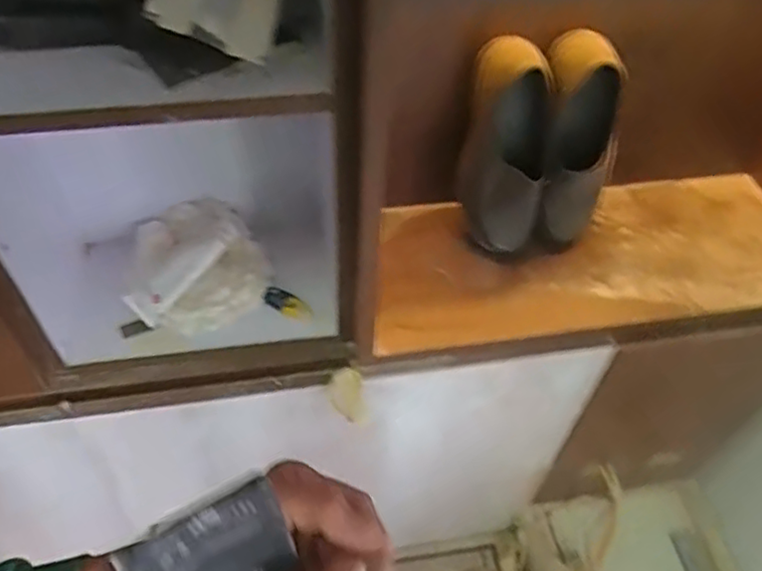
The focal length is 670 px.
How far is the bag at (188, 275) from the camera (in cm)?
86.4
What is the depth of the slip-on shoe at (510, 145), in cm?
85.1
